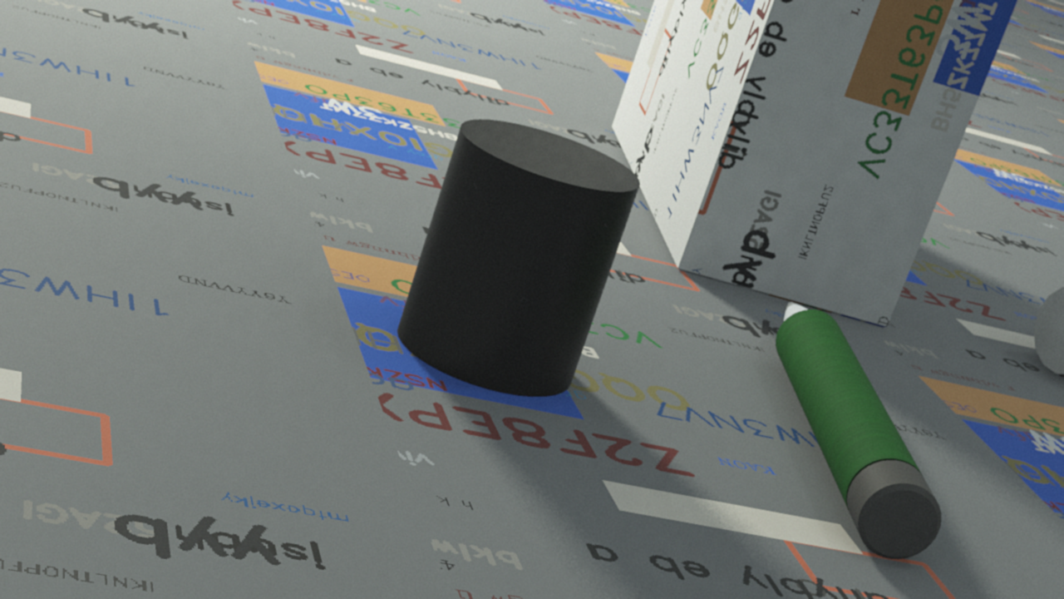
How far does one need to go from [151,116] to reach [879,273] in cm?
19.9

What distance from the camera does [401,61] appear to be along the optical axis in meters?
0.639

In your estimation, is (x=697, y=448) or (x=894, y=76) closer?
(x=697, y=448)

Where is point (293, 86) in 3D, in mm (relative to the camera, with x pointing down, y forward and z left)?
(-64, 561, 72)

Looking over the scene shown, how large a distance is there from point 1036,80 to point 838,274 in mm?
694

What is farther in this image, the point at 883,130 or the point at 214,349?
the point at 883,130

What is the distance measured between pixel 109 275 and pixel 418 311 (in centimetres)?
6.2

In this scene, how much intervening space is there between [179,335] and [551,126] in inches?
11.07

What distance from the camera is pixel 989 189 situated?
760 mm

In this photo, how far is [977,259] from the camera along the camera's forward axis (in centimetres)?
63.1

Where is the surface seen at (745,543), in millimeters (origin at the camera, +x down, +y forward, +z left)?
(45, 347, -40)

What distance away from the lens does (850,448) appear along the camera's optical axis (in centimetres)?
37.7

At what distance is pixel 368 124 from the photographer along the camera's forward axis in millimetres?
547

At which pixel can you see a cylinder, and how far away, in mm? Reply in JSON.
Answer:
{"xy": [516, 258], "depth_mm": 370}

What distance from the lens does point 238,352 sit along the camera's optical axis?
0.357 metres

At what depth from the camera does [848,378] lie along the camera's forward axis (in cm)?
40.7

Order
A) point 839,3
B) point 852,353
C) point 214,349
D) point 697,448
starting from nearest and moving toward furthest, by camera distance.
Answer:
1. point 214,349
2. point 697,448
3. point 852,353
4. point 839,3

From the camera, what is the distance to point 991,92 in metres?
1.033
